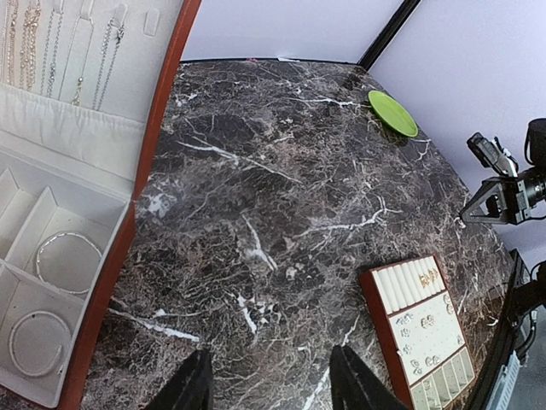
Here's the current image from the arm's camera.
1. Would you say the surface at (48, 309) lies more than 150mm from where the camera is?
yes
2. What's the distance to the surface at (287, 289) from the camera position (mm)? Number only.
299
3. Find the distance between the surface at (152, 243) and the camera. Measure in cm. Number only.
26.8
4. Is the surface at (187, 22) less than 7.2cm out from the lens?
no
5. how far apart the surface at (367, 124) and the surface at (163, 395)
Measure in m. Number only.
0.598
